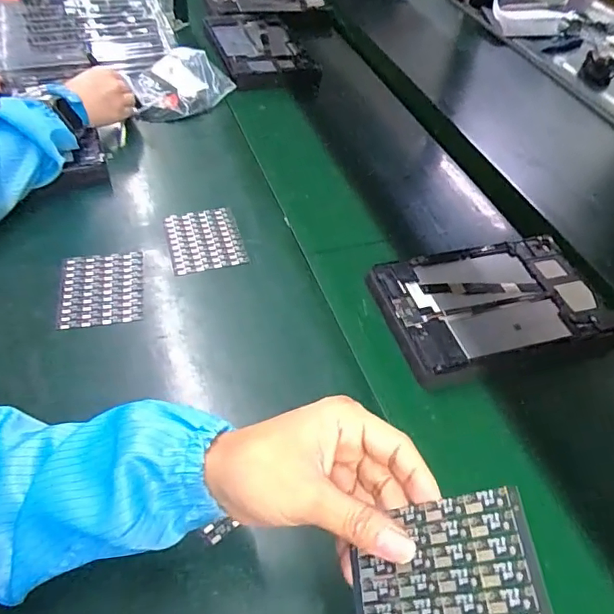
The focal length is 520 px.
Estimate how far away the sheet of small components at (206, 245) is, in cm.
61.6
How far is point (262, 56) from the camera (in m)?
0.938
